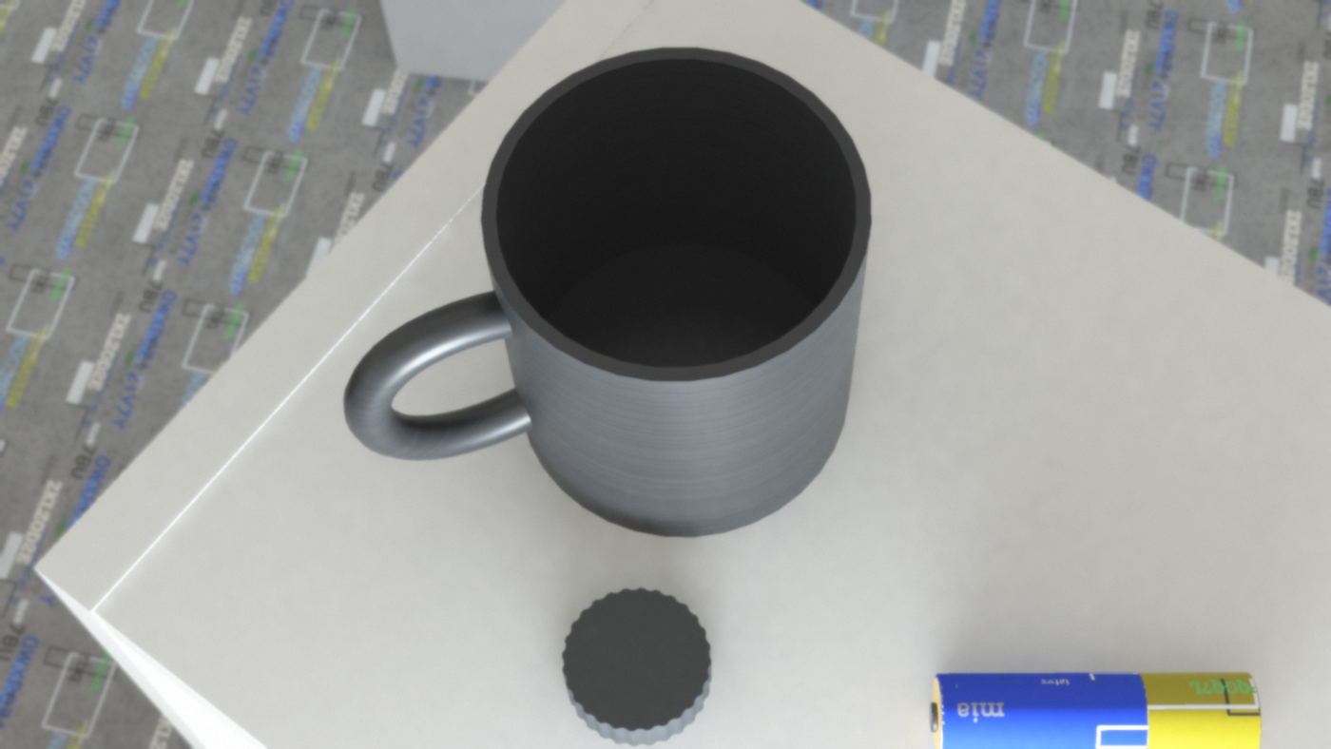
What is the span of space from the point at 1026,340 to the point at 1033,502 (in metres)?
0.041

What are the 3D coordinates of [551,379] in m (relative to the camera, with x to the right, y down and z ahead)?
(-0.023, 0.001, 0.387)

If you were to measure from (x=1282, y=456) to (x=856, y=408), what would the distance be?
0.318 feet

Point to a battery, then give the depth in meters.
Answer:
[1095,710], 0.398 meters

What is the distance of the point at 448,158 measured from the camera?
483 millimetres

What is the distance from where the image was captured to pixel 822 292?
1.462 ft

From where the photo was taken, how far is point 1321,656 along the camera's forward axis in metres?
0.421

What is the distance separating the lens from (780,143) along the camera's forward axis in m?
0.414

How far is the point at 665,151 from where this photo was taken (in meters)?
0.430

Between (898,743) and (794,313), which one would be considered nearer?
(898,743)

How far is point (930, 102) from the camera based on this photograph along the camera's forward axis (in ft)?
1.598

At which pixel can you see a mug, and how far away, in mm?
(655, 270), 463 mm

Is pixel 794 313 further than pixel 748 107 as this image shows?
Yes

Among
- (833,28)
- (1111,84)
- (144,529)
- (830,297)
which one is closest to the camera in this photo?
(830,297)

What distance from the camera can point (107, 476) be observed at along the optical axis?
78.37 inches

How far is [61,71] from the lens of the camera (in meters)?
2.218

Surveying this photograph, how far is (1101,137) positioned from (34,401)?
117.6 cm

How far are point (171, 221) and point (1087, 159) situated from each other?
3.281 ft

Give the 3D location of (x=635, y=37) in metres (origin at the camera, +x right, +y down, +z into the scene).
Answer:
(-0.008, -0.086, 0.499)
